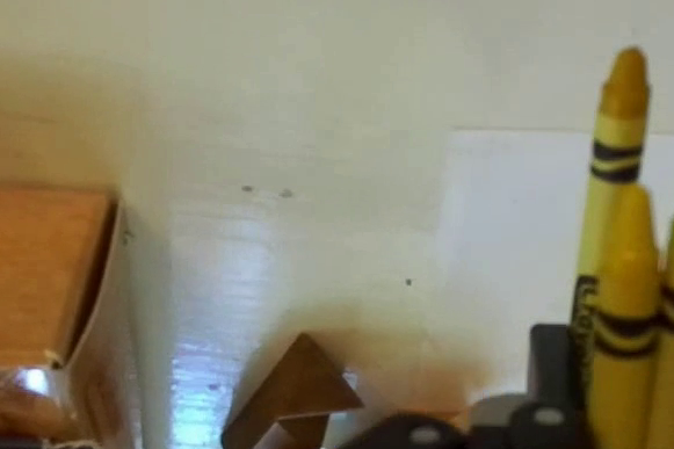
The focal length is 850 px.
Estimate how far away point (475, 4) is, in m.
0.18
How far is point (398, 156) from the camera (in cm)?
20.4
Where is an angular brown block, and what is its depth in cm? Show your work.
Pixel: (274, 431)
Endpoints: (256, 391), (321, 445)
Span in pixels = sqrt((321 - 256)^2 + (445 - 391)^2) = 85 px
Physical span: about 2.6 cm
Depth = focal length * physical span / span in pixels = 850 * 2.6 / 85 = 26.0 cm
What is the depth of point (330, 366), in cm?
25.0
